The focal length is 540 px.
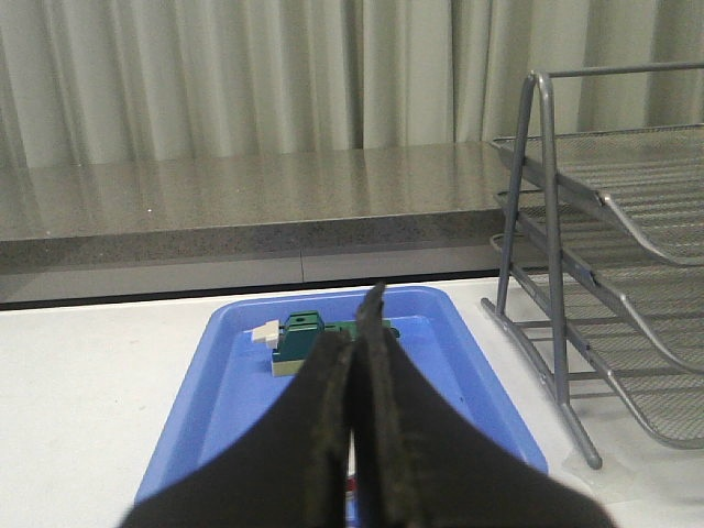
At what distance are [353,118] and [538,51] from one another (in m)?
0.42

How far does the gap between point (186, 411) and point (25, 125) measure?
3.211 ft

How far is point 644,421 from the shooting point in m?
0.35

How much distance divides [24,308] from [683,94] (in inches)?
51.29

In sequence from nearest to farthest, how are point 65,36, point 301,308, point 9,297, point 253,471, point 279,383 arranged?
point 253,471
point 279,383
point 301,308
point 9,297
point 65,36

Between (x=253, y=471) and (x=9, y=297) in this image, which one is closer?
(x=253, y=471)

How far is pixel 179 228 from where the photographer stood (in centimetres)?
67.9

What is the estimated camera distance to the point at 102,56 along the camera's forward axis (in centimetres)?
113.4

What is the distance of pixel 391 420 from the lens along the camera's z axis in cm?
7.8

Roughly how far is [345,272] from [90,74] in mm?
777

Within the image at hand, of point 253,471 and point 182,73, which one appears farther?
point 182,73

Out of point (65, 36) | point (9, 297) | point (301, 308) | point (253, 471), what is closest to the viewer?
point (253, 471)

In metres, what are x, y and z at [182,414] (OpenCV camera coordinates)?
(-0.132, 0.135, 0.419)

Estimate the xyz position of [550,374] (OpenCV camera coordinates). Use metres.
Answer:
(0.167, 0.114, 0.459)

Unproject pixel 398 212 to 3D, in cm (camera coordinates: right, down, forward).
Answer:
(5.9, -3.4, 69.4)

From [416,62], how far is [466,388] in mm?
844

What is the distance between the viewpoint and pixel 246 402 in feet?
1.55

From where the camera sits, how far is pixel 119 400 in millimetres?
493

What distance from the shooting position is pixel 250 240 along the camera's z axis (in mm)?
685

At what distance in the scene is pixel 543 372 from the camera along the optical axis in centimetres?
46.5

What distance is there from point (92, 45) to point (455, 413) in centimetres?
124.7

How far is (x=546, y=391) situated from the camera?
47.4cm

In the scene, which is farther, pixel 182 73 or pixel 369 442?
pixel 182 73
